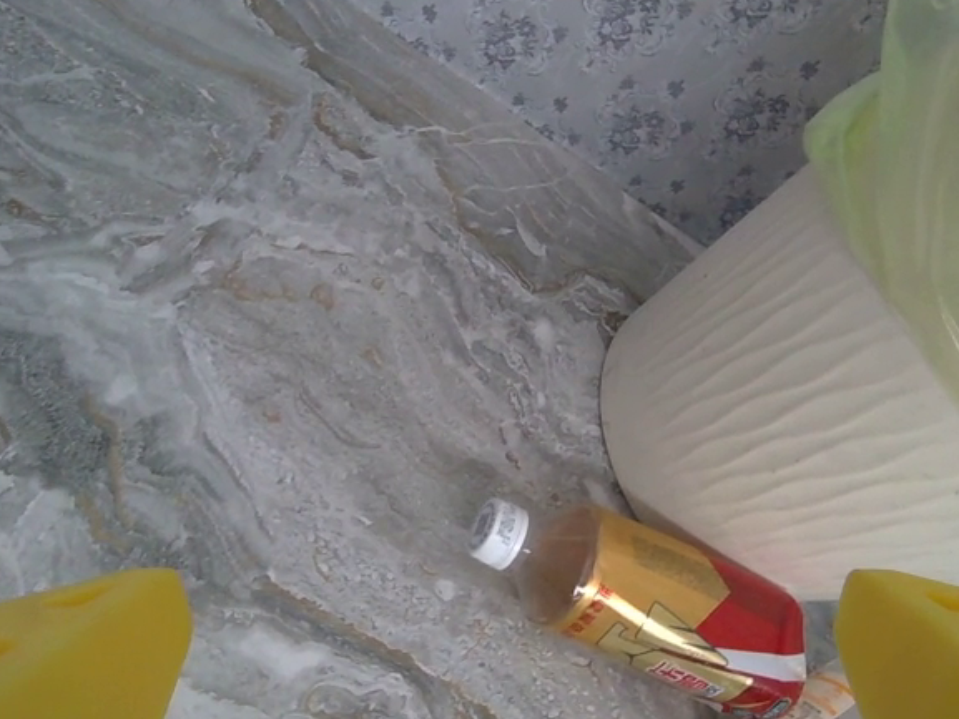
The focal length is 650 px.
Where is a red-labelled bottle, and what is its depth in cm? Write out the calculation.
Location: (668, 606)
Edges: (477, 516), (805, 673)
Apparent size = √((805 − 477)² + (673 − 516)²) = 364 px
Physical size ≈ 18.4 cm
Distance from the camera = focal length × physical size / apparent size = 650 × 18.4 / 364 = 32.9 cm
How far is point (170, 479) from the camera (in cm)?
28.5
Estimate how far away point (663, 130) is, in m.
0.493
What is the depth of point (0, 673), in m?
0.063
